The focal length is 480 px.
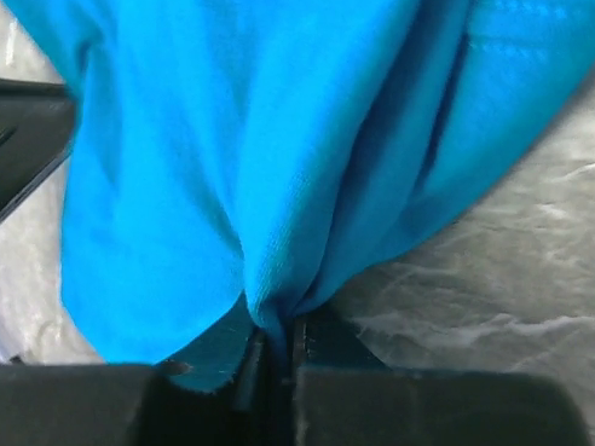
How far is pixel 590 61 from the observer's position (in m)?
0.084

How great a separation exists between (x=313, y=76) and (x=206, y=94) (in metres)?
0.049

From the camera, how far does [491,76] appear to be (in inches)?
3.71

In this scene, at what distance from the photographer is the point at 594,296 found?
0.097 m

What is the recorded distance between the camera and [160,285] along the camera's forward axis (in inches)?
7.33

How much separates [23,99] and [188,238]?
10.0 centimetres

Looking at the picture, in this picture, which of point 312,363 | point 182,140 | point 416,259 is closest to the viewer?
point 312,363

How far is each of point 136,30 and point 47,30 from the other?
55 millimetres

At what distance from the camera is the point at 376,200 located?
0.109 metres

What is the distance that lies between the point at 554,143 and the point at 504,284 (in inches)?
1.37

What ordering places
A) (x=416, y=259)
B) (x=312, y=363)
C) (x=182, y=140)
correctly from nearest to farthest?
(x=312, y=363) < (x=416, y=259) < (x=182, y=140)

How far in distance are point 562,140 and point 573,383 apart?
0.055 meters

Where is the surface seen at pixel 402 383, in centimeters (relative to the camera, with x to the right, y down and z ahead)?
(0.7, 1.1, 3.3)

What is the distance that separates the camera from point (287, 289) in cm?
11.2

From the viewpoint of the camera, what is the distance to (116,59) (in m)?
0.181

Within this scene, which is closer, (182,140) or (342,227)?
(342,227)

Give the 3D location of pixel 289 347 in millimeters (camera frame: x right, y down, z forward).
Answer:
(-1, 22, 86)

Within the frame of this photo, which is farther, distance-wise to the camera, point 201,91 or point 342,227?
point 201,91

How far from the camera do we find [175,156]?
0.166 meters

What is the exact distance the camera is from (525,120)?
0.305 feet

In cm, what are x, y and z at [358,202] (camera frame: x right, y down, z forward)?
(1.4, -0.5, 11.0)
